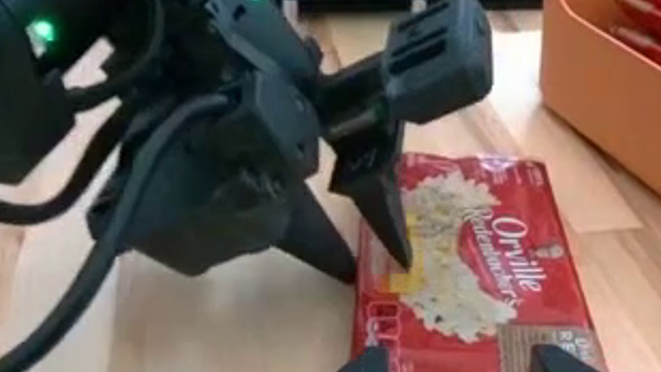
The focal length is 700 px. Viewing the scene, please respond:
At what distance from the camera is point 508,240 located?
32.9 centimetres

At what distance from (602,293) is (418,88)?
0.15 m

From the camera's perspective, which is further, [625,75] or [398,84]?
[625,75]

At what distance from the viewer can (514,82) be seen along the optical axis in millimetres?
501

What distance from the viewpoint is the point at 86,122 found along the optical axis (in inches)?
17.36

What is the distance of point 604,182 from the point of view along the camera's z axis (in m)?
0.40

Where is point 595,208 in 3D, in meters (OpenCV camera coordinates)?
(0.149, 0.012, 0.378)

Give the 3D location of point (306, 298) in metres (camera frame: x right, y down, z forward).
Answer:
(-0.010, 0.052, 0.318)

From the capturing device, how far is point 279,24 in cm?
26.6

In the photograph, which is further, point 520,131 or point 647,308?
point 520,131

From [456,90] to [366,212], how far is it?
2.66 inches

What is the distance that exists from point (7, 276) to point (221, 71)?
0.16 meters

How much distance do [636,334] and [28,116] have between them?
0.26m

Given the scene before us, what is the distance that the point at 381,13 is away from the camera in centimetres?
58.3

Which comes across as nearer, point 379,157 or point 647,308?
point 379,157

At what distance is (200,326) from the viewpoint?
30.3 centimetres

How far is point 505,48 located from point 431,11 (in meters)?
0.31

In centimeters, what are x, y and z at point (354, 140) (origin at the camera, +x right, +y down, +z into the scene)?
(1.0, -1.7, 26.8)

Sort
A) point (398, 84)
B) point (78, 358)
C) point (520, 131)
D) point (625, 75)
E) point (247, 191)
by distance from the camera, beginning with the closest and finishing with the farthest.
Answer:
point (247, 191) < point (398, 84) < point (78, 358) < point (625, 75) < point (520, 131)

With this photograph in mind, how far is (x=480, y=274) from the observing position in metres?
0.31

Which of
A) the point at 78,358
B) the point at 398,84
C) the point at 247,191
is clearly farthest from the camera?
the point at 78,358

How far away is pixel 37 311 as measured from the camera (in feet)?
1.01

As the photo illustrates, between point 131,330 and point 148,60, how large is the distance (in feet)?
0.41
